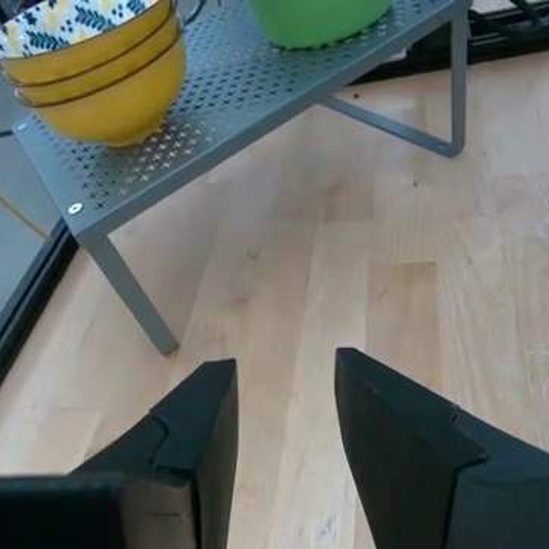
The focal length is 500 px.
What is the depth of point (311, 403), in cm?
31.7
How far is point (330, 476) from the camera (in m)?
0.283
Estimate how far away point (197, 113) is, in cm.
33.7
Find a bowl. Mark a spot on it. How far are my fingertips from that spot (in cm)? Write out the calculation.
Where the fingertips would meet: at (280, 365), depth ≈ 11.0 cm
Bowl: at (72, 86), depth ≈ 27.5 cm
Forward = object depth − fingertip depth = 27.5 − 11.0 = 16.5 cm
Right of the fingertips ≈ -10.1 cm
Down from the fingertips ≈ -12.7 cm
Total distance = √(forward² + right² + down²) = √(16.5² + (-10.1)² + (-12.7)²) = 23.1 cm
